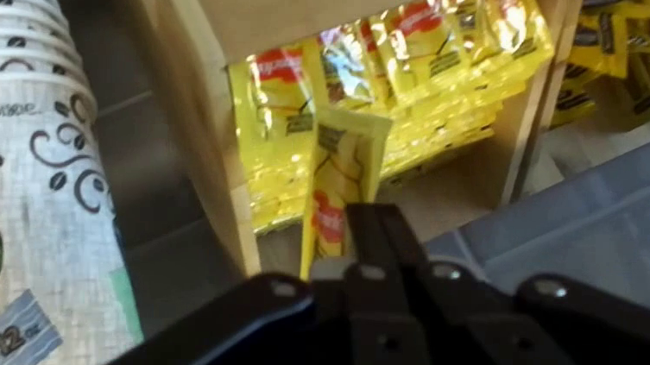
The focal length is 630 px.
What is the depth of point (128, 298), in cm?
23.3
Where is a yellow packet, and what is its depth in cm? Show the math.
Position in the image: (601, 37)
Opposite edges: (596, 72), (609, 14)
Size in pixels = sqrt((609 - 596)^2 + (72 - 14)^2) = 59 px
True size ≈ 2.8 cm
Depth = focal length * true size / size in pixels = 630 * 2.8 / 59 = 29.9 cm
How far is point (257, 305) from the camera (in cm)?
11.3
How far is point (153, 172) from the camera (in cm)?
44.7
